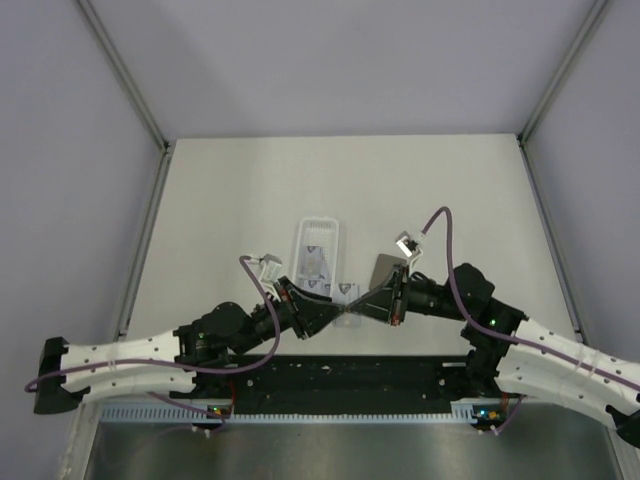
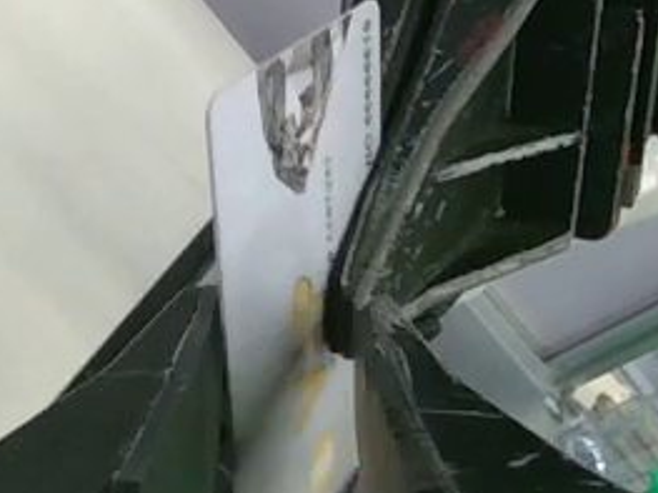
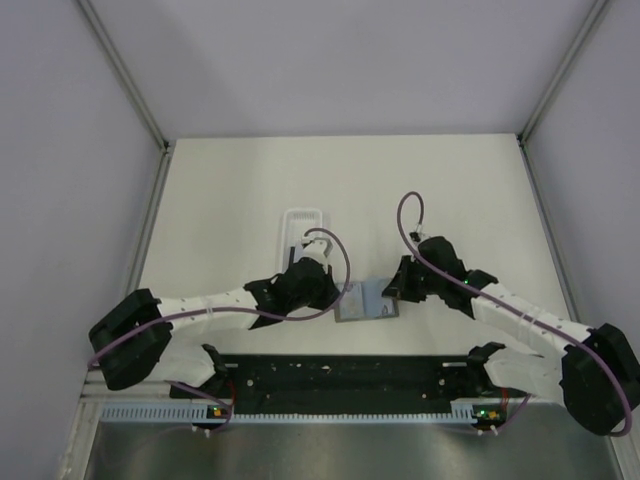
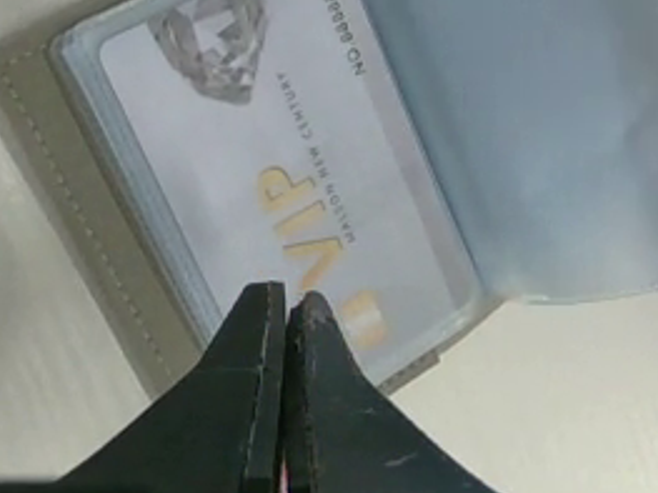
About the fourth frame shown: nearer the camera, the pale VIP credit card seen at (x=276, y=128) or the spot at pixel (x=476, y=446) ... The pale VIP credit card seen at (x=276, y=128).
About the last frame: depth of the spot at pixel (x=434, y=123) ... 20cm.
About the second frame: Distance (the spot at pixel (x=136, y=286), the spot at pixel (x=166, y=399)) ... 43cm.
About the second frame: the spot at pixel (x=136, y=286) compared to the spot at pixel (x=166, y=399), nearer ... The spot at pixel (x=166, y=399).
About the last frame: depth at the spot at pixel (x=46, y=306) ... 19cm.
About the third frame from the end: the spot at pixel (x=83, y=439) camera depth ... 9cm.
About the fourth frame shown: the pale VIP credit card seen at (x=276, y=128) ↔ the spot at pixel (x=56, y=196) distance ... 5cm.
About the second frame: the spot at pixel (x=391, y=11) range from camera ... 18cm.
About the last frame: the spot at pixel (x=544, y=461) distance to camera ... 25cm.
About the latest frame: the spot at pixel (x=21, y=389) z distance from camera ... 19cm.
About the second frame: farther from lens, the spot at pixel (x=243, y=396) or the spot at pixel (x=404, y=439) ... The spot at pixel (x=243, y=396).
